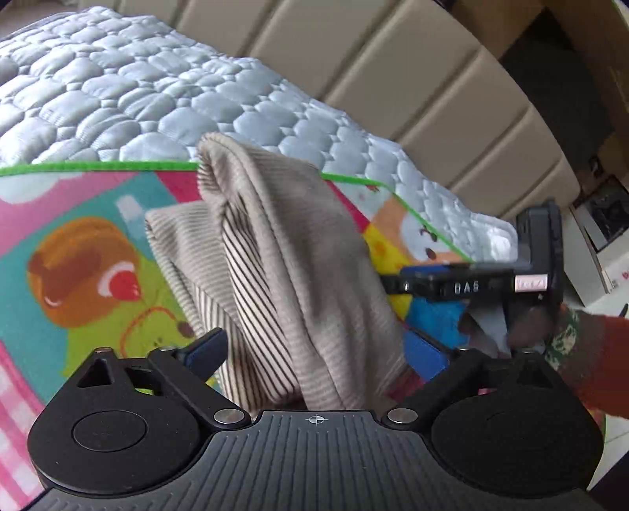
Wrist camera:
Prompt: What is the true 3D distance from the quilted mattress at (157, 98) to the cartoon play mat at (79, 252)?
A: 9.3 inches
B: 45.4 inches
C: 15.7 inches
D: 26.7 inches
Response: A

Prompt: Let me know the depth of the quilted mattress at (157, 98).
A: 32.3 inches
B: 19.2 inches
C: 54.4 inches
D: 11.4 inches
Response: D

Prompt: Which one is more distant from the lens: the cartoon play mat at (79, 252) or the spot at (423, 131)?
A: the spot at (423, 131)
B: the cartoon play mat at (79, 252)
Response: A

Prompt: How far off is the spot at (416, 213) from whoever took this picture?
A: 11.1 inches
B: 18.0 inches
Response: B

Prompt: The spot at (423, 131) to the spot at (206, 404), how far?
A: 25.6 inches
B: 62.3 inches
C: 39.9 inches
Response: A

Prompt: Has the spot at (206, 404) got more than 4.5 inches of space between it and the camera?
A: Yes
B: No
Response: B

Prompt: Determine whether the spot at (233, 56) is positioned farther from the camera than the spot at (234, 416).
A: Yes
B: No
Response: A

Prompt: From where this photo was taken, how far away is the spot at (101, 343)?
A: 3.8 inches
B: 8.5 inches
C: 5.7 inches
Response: C

